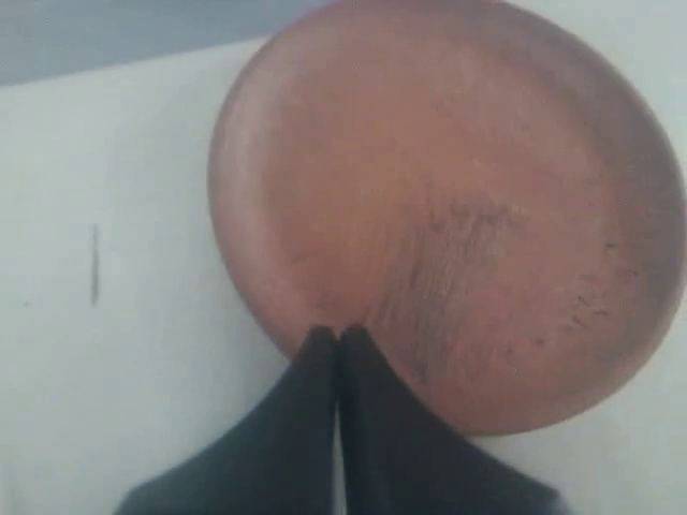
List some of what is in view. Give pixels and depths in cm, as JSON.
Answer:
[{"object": "small brown plate", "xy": [451, 193], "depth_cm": 17.1}]

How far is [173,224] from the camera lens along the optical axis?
0.188m

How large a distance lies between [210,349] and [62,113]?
0.105 m

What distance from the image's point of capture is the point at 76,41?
0.202 m

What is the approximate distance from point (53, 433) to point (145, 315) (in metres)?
0.042

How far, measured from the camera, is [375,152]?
0.174 meters

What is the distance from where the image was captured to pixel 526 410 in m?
0.144

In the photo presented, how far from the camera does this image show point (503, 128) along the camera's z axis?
182 mm

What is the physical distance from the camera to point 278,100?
17.3 cm

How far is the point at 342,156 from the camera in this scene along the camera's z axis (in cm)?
17.2

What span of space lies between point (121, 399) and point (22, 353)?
35 millimetres

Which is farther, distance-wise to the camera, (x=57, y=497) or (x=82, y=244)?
(x=82, y=244)

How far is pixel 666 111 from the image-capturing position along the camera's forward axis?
0.221 metres

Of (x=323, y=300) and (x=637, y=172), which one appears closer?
(x=323, y=300)

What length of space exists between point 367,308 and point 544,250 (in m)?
0.059

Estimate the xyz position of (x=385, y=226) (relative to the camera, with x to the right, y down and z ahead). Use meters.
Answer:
(0.014, -0.002, 0.164)

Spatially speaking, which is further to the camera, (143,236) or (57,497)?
(143,236)

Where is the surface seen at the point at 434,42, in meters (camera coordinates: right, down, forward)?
(0.032, -0.067, 0.185)
